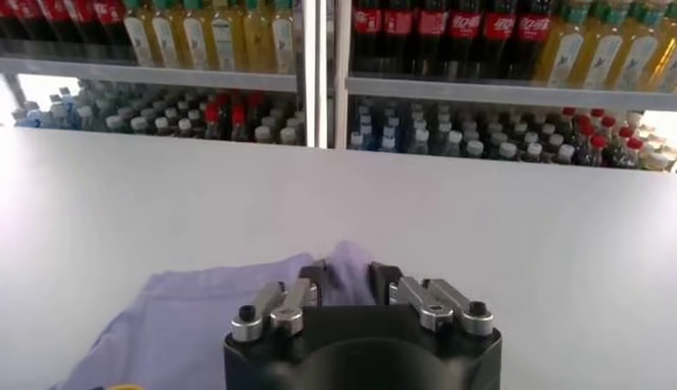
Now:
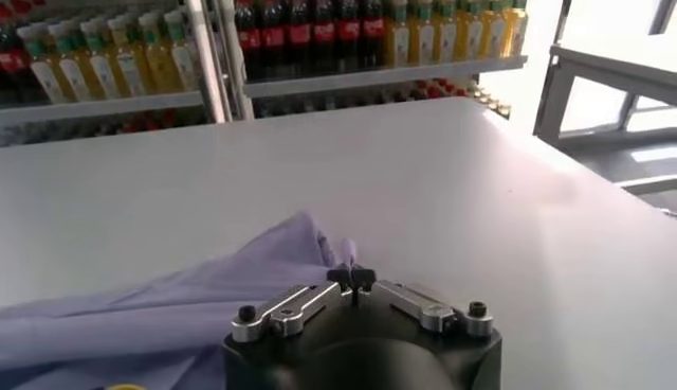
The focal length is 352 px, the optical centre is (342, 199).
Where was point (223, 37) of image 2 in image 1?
[336, 15]
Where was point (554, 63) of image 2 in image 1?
out of view
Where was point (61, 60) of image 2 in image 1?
[155, 18]
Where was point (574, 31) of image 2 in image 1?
out of view
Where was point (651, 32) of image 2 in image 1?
out of view
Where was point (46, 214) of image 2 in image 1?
out of view
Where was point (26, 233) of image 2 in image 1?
out of view
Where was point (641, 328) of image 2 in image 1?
out of view
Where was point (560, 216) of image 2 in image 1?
out of view
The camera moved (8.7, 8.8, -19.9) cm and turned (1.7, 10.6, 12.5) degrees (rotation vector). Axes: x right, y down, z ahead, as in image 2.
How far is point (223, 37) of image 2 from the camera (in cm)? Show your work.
In image 1: (336, 15)
Lens distortion: small
Without the rotation = (336, 15) rotated by (-1.7, -10.6, -12.5) degrees = (231, 35)
Shift in x = 231 − 223 = 8 px, too small to triangulate
Depth ≈ 92.0 cm
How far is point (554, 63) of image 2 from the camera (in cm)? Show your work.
In image 1: out of view, so can't triangulate
Depth ≈ 94.9 cm
